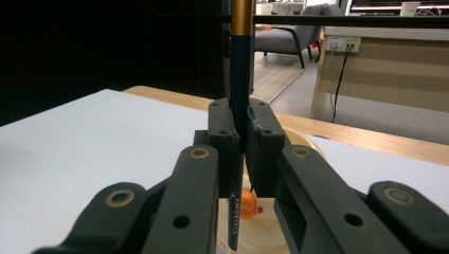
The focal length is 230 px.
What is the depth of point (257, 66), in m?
3.338
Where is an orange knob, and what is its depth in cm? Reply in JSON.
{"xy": [247, 202], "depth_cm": 15.4}
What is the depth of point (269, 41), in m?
3.138
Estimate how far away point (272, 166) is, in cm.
7.8
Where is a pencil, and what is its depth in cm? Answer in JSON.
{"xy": [241, 95], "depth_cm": 8.4}
